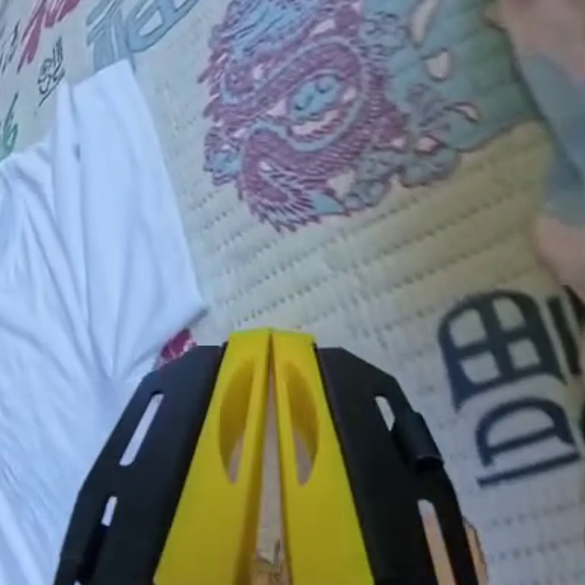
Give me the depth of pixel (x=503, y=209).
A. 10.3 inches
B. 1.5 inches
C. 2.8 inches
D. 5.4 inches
D
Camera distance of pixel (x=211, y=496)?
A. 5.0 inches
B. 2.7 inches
B
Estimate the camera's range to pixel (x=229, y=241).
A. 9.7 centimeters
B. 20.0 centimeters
B
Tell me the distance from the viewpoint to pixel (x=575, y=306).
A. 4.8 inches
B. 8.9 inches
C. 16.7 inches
A
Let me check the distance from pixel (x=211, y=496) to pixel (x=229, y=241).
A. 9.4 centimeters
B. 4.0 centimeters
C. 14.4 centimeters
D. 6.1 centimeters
C
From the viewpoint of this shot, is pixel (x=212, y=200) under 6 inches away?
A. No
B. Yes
A
